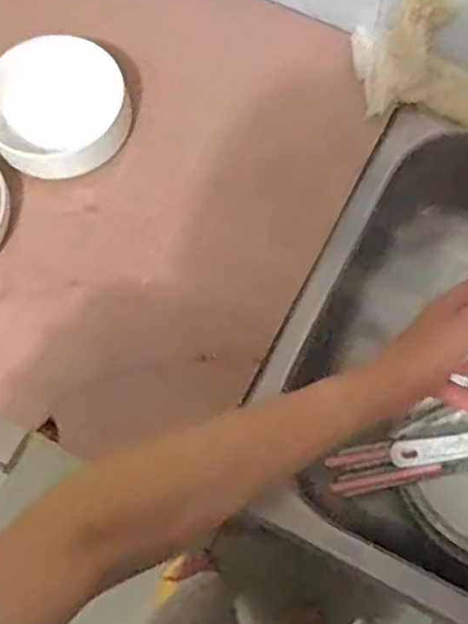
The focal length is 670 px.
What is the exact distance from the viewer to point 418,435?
0.59 metres

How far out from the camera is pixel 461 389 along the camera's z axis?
1.582 feet

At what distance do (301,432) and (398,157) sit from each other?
297mm

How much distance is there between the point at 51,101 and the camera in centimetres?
60.9

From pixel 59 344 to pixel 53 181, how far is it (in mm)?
143

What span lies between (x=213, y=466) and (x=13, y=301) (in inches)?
10.79

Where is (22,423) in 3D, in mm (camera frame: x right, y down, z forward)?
(-174, 90, 580)

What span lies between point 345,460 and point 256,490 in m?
0.19

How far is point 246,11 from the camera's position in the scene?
26.44 inches

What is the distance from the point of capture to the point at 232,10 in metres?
0.67

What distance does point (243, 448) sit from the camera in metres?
0.41

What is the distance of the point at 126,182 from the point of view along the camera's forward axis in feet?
2.00

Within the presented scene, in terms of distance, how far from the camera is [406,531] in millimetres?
602

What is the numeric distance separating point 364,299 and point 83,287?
0.899 ft

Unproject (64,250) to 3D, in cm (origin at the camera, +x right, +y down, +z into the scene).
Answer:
(-14.4, -5.5, 58.9)

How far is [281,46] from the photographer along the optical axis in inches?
26.24

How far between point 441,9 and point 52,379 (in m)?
0.46

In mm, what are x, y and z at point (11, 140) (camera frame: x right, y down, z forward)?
(-201, -158, 619)
